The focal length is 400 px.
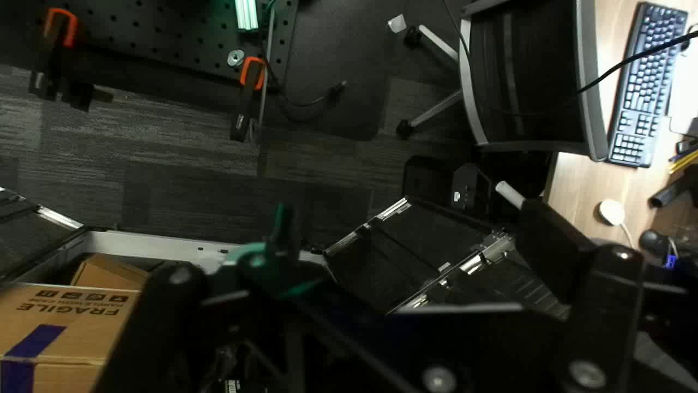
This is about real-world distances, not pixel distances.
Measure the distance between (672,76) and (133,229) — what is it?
1811 millimetres

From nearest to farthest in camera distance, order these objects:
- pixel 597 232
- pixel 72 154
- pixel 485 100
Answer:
pixel 597 232
pixel 485 100
pixel 72 154

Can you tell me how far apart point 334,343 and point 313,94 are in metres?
0.53

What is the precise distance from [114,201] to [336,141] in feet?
3.04

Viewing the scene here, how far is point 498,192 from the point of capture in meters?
1.35

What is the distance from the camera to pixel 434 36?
1699 millimetres

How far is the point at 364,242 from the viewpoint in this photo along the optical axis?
1.51 metres

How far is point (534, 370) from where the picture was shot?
0.251 feet

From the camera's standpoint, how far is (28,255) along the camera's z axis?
40.83 inches

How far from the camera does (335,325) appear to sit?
8.2 cm

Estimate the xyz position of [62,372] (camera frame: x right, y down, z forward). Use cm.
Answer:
(-49.8, 30.2, 69.4)

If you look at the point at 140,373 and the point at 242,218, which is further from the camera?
the point at 242,218

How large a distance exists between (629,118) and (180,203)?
153.6 centimetres

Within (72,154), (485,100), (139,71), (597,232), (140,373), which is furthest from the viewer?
(72,154)

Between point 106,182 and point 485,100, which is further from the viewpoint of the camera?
point 106,182

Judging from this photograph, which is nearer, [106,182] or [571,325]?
[571,325]

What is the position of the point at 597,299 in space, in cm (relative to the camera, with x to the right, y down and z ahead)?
(5.5, 2.3, 8.9)

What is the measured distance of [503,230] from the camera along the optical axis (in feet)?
3.52

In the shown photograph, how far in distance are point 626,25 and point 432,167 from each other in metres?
0.80

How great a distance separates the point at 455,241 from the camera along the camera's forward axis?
1.17 meters

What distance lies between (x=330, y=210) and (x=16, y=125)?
123.0cm

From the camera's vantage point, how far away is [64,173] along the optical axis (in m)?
1.53

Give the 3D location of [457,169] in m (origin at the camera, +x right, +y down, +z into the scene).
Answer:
(0.370, -0.099, 1.385)
